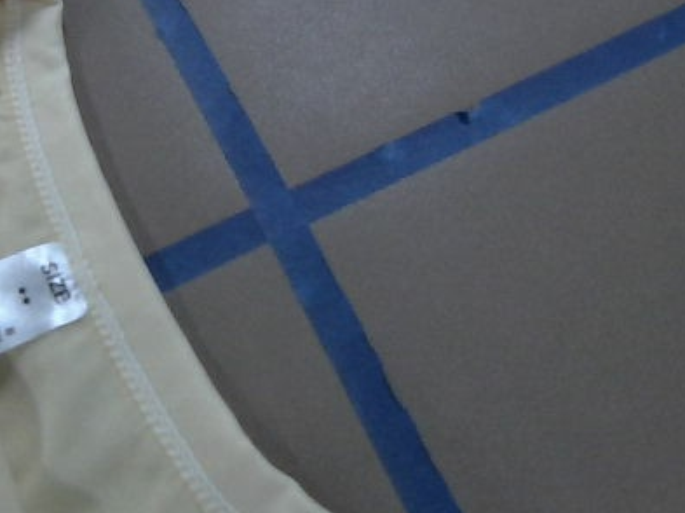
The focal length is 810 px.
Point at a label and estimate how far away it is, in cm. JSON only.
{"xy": [23, 295], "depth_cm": 18.2}
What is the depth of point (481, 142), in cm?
19.6
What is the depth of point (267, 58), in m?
0.209
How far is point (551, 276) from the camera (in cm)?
18.1
